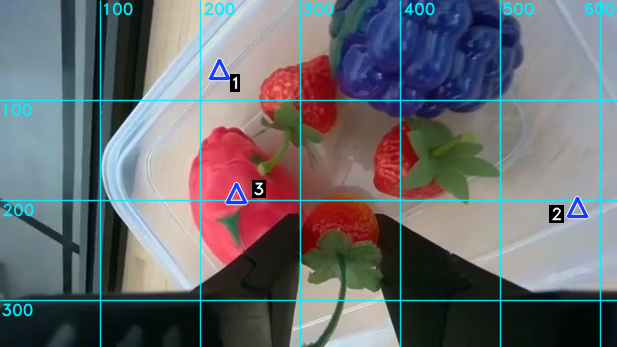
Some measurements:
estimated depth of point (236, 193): 0.12 metres.
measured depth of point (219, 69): 0.15 metres.
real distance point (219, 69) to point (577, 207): 0.17 metres.
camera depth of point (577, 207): 0.13 metres.
